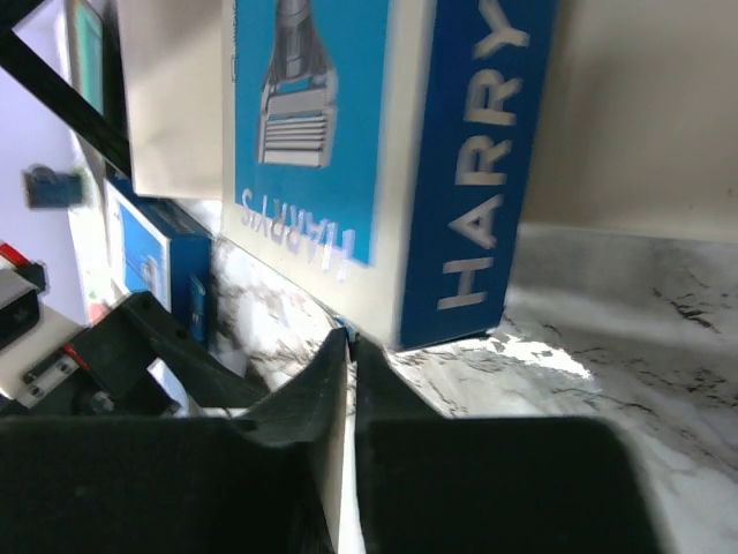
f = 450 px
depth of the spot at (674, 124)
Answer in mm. 87
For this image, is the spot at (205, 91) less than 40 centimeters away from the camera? yep
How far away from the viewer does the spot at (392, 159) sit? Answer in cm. 8.5
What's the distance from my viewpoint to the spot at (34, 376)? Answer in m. 0.272
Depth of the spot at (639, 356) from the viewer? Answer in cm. 12.5
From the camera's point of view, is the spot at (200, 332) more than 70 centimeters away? nope
